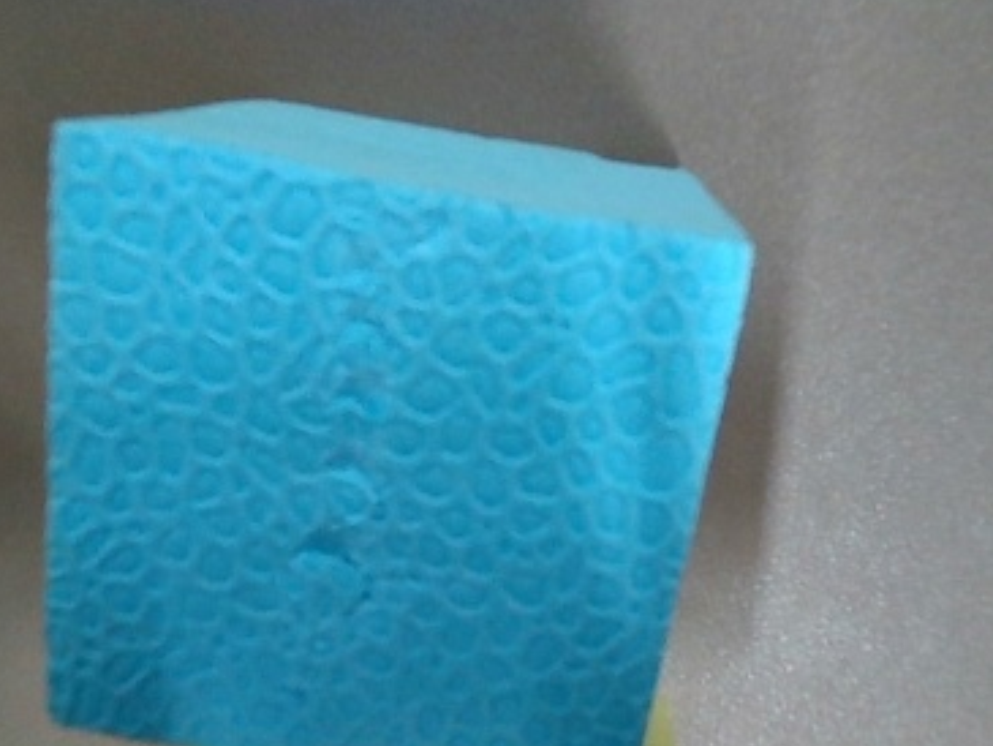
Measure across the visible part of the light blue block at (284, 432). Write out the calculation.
Physical size ≈ 5.8 cm
Edge pixels: (49, 389), (697, 508)
Size in pixels = sqrt((697 - 49)^2 + (508 - 389)^2) = 659 px
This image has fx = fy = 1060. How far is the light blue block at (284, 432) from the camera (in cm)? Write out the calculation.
Distance from the camera = focal length * physical size / size in pixels = 1060 * 5.8 / 659 = 9.3 cm
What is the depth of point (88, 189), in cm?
8.7
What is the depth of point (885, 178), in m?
0.14
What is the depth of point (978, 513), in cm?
15.8
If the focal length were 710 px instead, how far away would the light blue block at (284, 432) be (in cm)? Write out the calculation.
Distance from the camera = focal length * physical size / size in pixels = 710 * 5.8 / 659 = 6.2 cm
